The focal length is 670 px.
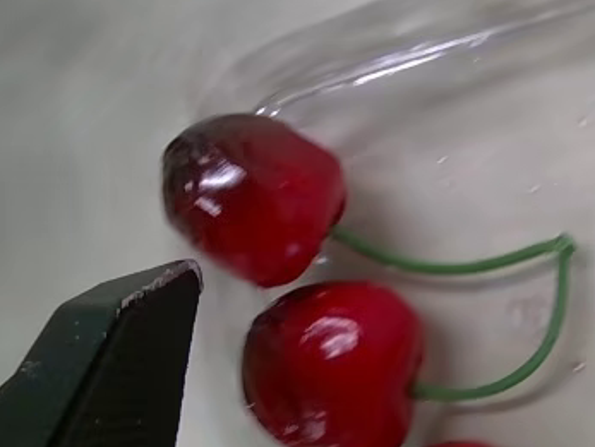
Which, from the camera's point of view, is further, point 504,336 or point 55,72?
point 55,72

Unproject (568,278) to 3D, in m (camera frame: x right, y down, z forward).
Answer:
(0.046, 0.009, 0.111)

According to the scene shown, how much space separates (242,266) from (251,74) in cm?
4.2

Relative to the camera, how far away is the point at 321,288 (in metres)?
0.116

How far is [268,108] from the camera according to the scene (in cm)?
13.4

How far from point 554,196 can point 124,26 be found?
0.307ft

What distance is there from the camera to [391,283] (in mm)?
126

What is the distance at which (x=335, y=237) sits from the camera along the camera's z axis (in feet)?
0.423

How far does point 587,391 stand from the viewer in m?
0.109

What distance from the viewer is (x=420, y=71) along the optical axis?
121mm

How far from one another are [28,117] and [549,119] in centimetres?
11.0

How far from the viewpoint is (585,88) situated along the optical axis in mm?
110

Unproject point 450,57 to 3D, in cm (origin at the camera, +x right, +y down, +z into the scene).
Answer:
(2.7, -3.0, 11.9)

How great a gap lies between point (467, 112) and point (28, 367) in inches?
3.23

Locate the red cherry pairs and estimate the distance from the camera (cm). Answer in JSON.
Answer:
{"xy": [330, 369], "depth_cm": 10.7}

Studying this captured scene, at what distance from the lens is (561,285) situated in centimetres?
11.2

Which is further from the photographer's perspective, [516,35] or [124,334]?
[516,35]

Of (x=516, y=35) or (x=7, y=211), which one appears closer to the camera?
(x=516, y=35)
